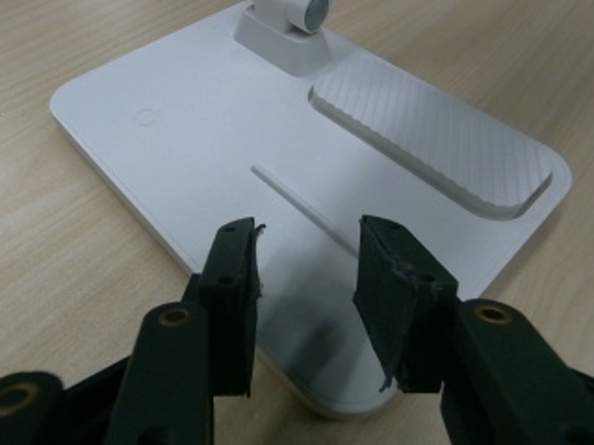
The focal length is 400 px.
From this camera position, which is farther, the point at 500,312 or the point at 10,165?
the point at 10,165

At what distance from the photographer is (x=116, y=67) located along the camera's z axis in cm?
16.9

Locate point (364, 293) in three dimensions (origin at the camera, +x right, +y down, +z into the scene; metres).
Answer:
(0.017, 0.018, 0.103)

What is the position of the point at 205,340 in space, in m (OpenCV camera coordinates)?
(-0.014, 0.018, 0.062)

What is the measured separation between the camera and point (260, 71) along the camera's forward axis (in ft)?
0.556

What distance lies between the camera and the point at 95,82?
16.3 centimetres

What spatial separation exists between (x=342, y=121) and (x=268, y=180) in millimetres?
38

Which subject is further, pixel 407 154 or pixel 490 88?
pixel 490 88

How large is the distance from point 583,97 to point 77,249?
0.764 ft

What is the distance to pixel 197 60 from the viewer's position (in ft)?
0.568

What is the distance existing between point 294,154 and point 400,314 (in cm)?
8.2

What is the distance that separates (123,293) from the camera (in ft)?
0.402

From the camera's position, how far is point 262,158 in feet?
0.466

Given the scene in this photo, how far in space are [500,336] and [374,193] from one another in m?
0.077

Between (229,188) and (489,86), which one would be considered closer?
(229,188)

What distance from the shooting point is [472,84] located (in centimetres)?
20.2

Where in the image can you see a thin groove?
[301,210]

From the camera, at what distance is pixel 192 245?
0.121 meters
